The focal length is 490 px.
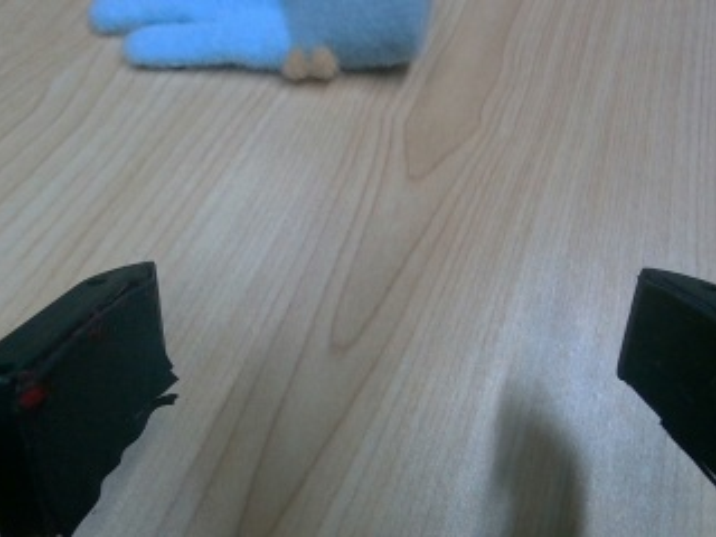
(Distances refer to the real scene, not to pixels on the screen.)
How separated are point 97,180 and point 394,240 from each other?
9.1 centimetres

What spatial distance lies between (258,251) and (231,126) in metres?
0.050

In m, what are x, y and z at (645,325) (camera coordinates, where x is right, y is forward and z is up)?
(0.049, 0.084, -0.010)

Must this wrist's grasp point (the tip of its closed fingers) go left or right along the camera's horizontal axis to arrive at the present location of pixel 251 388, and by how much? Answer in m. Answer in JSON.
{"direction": "left", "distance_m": 0.032}

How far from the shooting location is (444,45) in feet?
0.592

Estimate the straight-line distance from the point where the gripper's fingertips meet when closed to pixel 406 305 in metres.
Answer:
0.012

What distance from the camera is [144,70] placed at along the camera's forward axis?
17.1 centimetres

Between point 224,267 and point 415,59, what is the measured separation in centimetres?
10.5

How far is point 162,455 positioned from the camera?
0.104 m

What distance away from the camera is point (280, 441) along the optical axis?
0.107 metres

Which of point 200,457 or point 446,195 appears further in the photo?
point 446,195

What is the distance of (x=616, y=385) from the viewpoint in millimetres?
115

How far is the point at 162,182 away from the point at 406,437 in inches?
3.97

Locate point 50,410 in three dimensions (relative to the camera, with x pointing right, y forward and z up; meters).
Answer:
(-0.039, 0.060, -0.018)

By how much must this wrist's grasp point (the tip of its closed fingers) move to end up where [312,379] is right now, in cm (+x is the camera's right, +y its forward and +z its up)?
(-1.8, 0.0, -1.8)

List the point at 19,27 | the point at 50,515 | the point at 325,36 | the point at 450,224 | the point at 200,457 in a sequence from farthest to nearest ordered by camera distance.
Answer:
the point at 19,27 → the point at 325,36 → the point at 450,224 → the point at 200,457 → the point at 50,515

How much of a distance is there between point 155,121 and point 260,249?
0.208 feet

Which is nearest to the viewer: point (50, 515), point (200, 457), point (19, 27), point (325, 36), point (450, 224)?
point (50, 515)

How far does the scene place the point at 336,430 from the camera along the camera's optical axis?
108 millimetres

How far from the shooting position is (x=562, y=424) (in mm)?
110

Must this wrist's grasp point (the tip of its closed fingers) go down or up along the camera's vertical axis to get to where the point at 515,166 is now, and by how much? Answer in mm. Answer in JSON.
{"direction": "up", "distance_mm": 39}

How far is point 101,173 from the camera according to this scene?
146mm

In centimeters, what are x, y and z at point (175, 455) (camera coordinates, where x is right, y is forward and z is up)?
(-4.0, 10.5, -4.1)

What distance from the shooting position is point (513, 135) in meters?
0.157

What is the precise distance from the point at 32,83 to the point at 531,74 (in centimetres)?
17.5

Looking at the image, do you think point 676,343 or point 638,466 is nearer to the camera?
point 676,343

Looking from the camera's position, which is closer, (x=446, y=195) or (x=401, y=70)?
(x=446, y=195)
